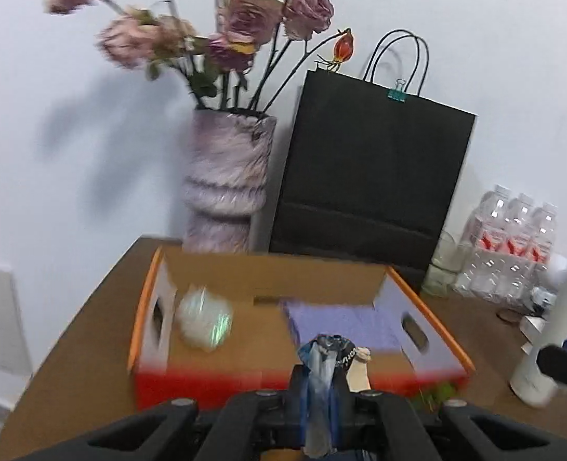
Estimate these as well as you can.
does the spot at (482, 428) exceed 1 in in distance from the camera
yes
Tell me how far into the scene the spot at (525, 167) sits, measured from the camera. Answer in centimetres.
Looks like 63.6 cm.
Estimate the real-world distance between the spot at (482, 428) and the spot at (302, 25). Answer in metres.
It's about 0.456 m.
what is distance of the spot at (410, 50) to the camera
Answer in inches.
22.8 in.
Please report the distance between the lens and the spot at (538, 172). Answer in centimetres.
63.7 cm, roughly.
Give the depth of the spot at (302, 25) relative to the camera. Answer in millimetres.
Estimated at 421 mm.
